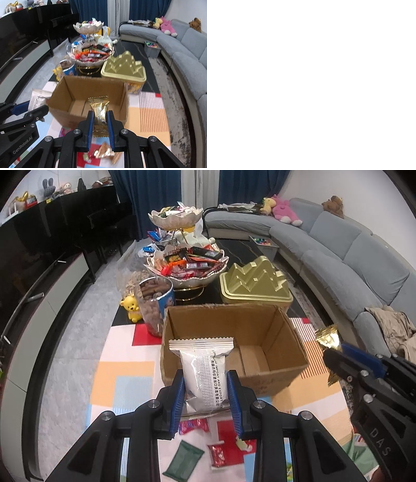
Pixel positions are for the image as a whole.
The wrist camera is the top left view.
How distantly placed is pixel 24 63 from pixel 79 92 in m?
1.20

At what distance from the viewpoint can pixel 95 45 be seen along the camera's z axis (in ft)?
2.01

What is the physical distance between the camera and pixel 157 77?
114.5 centimetres

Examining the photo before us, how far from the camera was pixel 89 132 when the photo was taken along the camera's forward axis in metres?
0.07

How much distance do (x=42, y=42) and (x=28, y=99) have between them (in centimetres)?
97.1

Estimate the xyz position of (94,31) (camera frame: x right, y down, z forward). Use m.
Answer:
(-0.050, -0.318, 0.520)

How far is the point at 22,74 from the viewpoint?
97.7 centimetres

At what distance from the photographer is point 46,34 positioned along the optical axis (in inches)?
53.20

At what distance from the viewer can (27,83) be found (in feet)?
3.70

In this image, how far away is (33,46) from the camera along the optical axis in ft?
3.94

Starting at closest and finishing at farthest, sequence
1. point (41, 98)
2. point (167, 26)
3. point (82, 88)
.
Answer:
point (41, 98)
point (82, 88)
point (167, 26)

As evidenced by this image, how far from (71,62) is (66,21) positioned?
70.22 inches

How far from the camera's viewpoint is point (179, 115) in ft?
2.42

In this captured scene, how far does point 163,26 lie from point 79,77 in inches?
92.70

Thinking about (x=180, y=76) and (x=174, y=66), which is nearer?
(x=180, y=76)

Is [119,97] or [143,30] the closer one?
[119,97]

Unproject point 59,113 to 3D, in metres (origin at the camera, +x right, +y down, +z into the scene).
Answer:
(-0.126, 0.085, 0.242)
